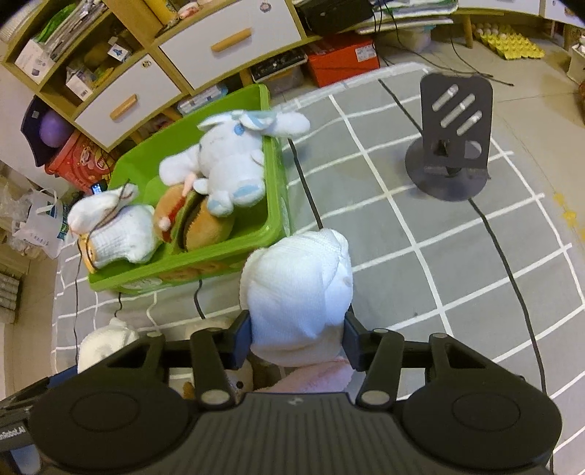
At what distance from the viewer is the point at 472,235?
0.199m

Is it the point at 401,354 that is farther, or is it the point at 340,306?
the point at 340,306

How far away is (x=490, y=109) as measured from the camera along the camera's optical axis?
0.139m

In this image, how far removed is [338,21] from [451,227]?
2.294ft

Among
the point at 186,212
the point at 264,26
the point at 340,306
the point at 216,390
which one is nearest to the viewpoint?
the point at 216,390

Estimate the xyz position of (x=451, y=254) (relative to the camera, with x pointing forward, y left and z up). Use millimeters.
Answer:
(201, -131, 0)

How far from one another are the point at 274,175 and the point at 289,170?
0.271 ft

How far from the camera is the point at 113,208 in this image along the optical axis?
252 mm

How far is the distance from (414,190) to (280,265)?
0.571ft

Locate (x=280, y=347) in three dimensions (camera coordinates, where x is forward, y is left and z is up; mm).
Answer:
(122, 6, -44)

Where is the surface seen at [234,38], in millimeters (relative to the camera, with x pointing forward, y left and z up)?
(561, 165, 591)

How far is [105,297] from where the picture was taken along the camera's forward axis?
0.325m

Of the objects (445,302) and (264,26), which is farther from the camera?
(264,26)

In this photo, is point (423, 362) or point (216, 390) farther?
point (423, 362)

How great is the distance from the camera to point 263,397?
0.056 metres

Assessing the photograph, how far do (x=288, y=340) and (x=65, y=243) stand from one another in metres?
0.603

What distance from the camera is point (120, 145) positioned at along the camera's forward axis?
0.995m

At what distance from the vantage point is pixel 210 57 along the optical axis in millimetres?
606

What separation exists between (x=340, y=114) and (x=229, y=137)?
0.154 meters

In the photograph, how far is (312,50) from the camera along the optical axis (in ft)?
2.266

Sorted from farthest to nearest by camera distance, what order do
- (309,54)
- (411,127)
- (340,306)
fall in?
(309,54) → (411,127) → (340,306)

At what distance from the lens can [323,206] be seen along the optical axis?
0.847 feet

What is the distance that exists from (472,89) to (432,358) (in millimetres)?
182
